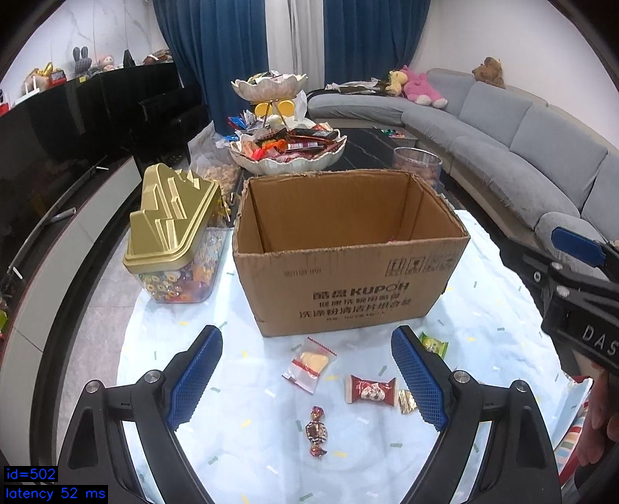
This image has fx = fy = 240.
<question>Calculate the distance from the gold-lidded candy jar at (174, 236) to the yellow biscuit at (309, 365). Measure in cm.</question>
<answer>23.5cm.</answer>
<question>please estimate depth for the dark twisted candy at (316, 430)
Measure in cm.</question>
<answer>20.2cm.</answer>
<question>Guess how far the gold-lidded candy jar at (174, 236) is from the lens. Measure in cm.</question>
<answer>27.7cm.</answer>
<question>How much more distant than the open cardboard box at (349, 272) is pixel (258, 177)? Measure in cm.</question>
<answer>7.7cm.</answer>
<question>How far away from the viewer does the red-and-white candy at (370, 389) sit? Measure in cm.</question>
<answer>23.1cm.</answer>
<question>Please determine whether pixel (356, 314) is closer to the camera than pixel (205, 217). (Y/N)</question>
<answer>Y.</answer>
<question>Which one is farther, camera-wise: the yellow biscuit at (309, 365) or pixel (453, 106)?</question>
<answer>Pixel (453, 106).</answer>
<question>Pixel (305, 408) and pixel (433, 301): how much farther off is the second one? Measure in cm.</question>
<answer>4.0cm.</answer>
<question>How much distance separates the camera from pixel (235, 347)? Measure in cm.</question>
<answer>29.1cm.</answer>
